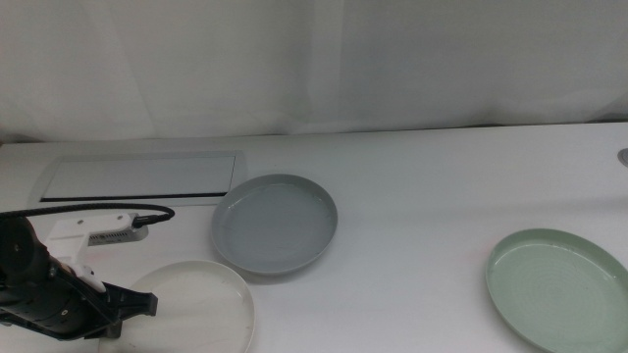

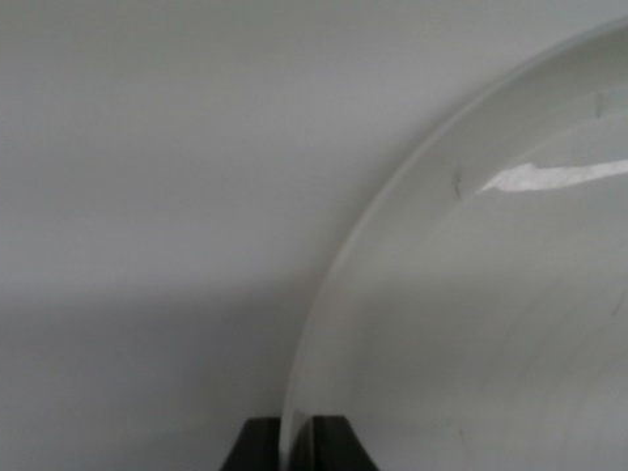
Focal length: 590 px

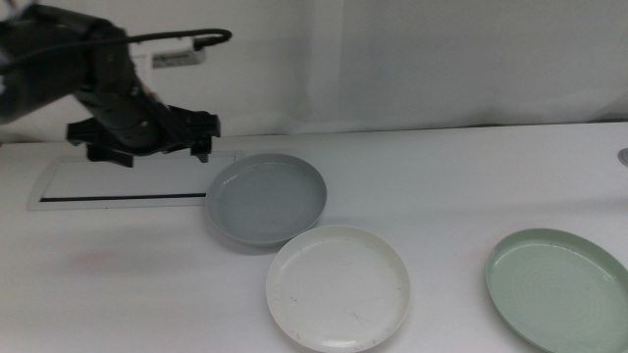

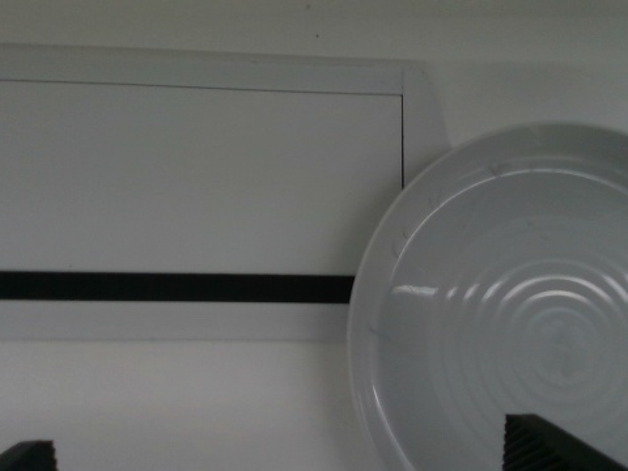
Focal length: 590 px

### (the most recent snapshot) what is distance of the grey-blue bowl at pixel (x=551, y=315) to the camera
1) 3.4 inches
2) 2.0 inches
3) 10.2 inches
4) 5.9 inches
3)

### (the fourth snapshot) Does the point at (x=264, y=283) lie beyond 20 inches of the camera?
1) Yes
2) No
2)

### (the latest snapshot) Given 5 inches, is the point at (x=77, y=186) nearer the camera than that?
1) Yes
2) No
2)

